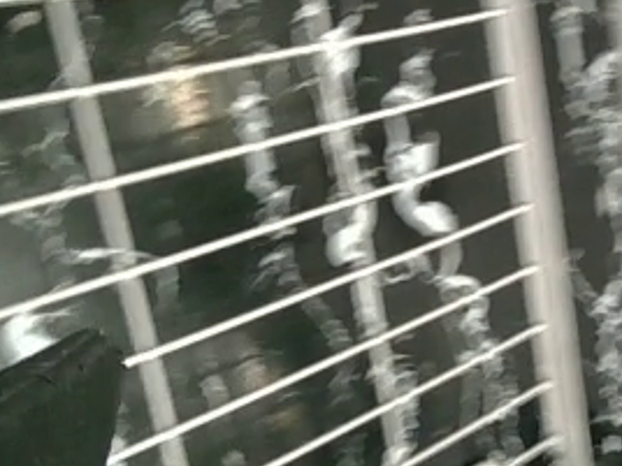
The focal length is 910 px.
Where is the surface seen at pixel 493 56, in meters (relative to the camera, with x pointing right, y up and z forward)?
(0.084, 0.081, 0.411)

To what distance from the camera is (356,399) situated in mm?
381

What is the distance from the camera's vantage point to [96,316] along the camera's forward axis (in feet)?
1.018

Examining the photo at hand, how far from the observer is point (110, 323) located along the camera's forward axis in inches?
12.37

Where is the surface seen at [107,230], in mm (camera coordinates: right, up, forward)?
(-67, 1, 310)

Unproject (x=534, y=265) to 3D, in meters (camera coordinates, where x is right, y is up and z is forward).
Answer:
(0.110, -0.016, 0.437)

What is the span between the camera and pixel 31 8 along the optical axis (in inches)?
11.38

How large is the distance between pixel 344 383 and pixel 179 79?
0.142 meters

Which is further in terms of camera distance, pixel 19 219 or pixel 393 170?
pixel 393 170

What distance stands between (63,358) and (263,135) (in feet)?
0.735

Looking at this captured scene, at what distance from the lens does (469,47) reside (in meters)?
0.401

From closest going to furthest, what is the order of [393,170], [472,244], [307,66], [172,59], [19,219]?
1. [19,219]
2. [172,59]
3. [307,66]
4. [393,170]
5. [472,244]

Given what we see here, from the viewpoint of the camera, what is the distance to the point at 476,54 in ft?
1.328

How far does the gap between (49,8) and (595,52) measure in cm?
28.1

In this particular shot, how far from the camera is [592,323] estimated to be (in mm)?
474

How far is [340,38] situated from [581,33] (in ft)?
0.508

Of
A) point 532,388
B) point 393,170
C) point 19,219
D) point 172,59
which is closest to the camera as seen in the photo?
point 19,219

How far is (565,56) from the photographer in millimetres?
441

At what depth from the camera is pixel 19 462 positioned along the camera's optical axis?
109 millimetres

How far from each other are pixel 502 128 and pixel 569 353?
13.0 cm

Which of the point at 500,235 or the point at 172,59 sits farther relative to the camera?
the point at 500,235

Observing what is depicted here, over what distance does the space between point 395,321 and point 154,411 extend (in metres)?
0.115

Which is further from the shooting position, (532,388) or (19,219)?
(532,388)
